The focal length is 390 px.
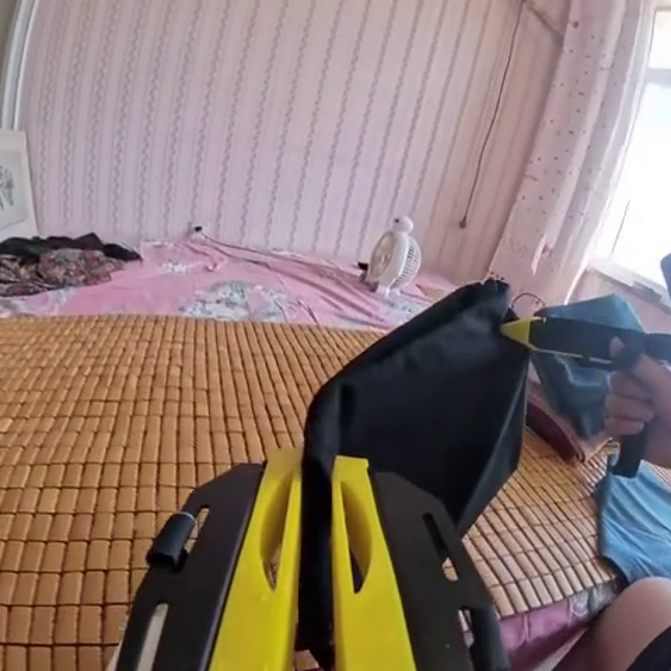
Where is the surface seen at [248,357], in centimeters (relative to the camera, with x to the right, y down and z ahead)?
(-17.7, 4.2, 80.3)

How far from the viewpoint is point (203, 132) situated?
176.9 cm

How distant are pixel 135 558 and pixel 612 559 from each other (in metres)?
0.645

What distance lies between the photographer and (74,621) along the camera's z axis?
0.773ft

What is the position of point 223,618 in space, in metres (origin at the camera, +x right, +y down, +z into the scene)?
(-0.021, 0.051, 0.058)

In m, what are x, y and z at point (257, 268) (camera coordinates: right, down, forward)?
(-0.304, -0.272, 1.562)

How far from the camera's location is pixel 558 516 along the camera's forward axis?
0.527 metres

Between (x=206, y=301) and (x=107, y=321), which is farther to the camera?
(x=206, y=301)

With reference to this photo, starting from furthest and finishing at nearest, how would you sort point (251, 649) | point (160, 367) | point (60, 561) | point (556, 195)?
point (556, 195), point (160, 367), point (60, 561), point (251, 649)

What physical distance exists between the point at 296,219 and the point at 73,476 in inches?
72.94

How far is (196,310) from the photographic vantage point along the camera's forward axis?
1021 mm

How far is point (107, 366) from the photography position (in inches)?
25.85

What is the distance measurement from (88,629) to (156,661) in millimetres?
320

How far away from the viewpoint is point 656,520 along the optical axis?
0.518 metres

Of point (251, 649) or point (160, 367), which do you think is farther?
point (160, 367)

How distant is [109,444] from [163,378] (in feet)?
0.643

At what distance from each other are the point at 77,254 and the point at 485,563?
1.368 meters

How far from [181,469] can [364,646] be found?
45.8 cm

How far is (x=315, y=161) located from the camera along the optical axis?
1979mm

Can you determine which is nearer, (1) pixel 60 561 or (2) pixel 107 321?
(1) pixel 60 561

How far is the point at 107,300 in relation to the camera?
98.3cm

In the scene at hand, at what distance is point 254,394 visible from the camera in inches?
26.62

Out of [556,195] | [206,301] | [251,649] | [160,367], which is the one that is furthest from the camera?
[556,195]
